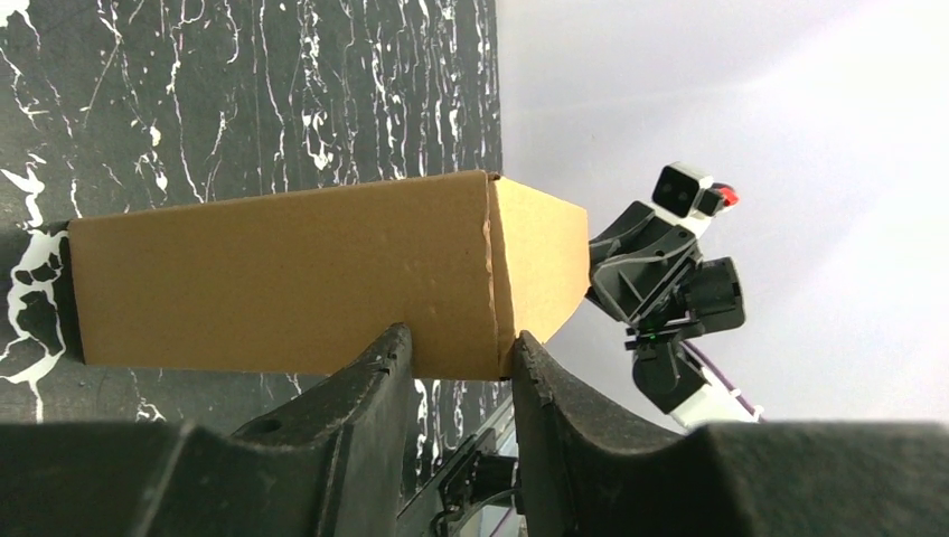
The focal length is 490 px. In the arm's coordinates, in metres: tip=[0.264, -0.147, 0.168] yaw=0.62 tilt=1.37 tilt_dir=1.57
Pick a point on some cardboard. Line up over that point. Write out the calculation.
Cardboard: pixel (255, 284)
Where the gripper would land: (94, 318)
Error right in the picture ~ -0.010 m, ignoring height (the point only appears right of the landing spot because of the viewpoint)
Error up in the picture ~ 0.014 m
Picture right, in the arm's axes = (cos(yaw), sin(yaw)) = (cos(0.62), sin(0.62)) = (0.814, 0.581)
Picture up, in the arm's axes = (-sin(yaw), cos(yaw)) = (-0.581, 0.814)
Move = error right * picture right + error up * picture up = -0.010 * (0.814, 0.581) + 0.014 * (-0.581, 0.814) = (-0.016, 0.006) m
New position = tip + move = (0.264, -0.147) + (-0.016, 0.006) = (0.248, -0.141) m
Length of the move = sqrt((-0.016)**2 + 0.006**2) = 0.017 m
Already lined up (within 0.02 m)? 0.017 < 0.02, so yes
